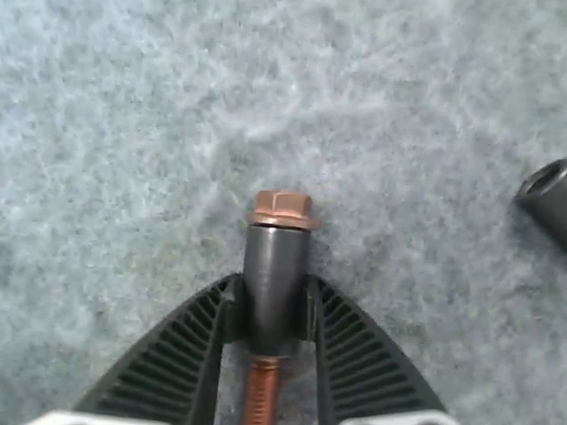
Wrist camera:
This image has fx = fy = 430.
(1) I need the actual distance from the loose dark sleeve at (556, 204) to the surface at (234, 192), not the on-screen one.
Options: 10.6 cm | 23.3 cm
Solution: 10.6 cm
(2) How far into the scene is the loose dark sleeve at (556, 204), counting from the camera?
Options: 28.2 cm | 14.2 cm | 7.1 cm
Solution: 14.2 cm
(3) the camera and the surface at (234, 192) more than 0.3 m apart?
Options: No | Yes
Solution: No
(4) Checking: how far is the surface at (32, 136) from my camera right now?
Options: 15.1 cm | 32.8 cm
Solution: 15.1 cm
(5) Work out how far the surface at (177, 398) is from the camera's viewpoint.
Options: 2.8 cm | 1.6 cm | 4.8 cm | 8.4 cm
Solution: 8.4 cm
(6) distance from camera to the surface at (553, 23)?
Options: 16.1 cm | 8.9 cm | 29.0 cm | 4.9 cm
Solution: 16.1 cm
